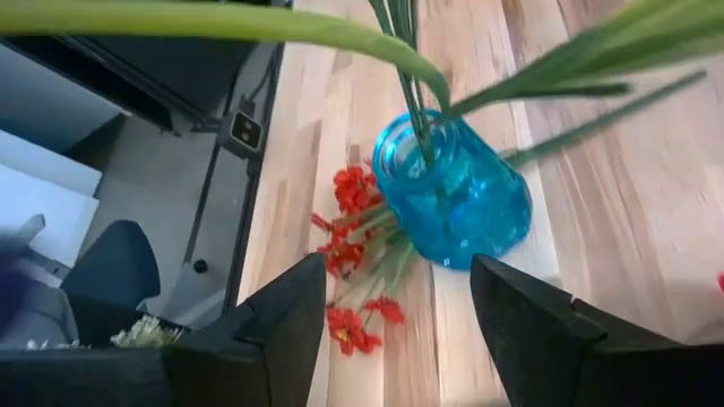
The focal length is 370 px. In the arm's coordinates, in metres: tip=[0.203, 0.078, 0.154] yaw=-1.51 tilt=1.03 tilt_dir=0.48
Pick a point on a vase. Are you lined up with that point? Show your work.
Vase: pixel (454, 193)
Going straight down, the gripper lands at: (535, 347)
Gap right in the picture: about -0.003 m
Gap up in the picture: about 0.060 m
Picture right, in the arm's axes = (cos(yaw), sin(yaw)) = (cos(-1.51), sin(-1.51)) = (0.061, -0.998)
Picture up, in the arm's axes = (-sin(yaw), cos(yaw)) = (0.998, 0.061)
Move = gap right * picture right + gap up * picture up = -0.003 * (0.061, -0.998) + 0.060 * (0.998, 0.061) = (0.060, 0.007) m
Target = tip + move = (0.203, 0.078) + (0.060, 0.007) = (0.263, 0.085) m
Length of the move = sqrt(0.060^2 + 0.007^2) = 0.060 m
Lined up (within 0.02 m)? 0.060 >= 0.02, so no
